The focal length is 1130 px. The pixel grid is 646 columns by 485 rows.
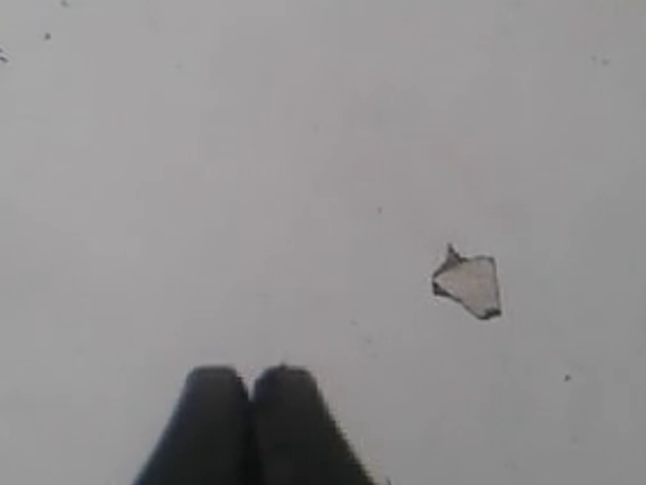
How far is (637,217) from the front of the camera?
353 mm

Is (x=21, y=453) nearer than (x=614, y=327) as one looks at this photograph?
Yes

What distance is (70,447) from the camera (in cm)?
23.4

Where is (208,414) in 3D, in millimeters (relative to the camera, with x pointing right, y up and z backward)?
(-11, -16, -104)

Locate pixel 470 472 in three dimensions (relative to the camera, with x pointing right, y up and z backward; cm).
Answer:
(3.4, -5.3, -27.3)

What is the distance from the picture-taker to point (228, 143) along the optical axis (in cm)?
30.2

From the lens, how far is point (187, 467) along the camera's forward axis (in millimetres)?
95

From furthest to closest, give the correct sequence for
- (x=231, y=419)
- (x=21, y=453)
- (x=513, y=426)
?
(x=513, y=426) → (x=21, y=453) → (x=231, y=419)

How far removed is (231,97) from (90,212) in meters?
0.062

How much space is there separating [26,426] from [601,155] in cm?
20.8

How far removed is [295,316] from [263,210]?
32 millimetres

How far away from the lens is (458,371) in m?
0.290

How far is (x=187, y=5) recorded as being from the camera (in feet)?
1.073

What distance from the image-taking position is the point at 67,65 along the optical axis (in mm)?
294

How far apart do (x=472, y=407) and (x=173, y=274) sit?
0.080m

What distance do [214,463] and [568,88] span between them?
0.304 metres

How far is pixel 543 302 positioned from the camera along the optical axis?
31.6cm

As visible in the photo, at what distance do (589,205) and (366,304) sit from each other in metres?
0.094

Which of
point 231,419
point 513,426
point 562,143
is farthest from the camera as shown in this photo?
point 562,143

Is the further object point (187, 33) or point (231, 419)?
point (187, 33)

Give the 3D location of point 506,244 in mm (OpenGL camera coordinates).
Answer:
(51, 0, -323)

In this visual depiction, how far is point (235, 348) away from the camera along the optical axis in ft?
0.870

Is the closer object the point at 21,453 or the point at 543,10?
the point at 21,453
